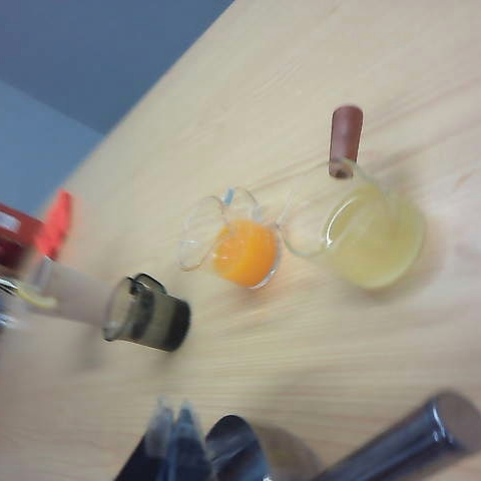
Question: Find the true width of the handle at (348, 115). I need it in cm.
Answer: I'd say 1.6cm.

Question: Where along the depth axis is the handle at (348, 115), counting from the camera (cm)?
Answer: Roughly 27.9cm from the viewpoint.

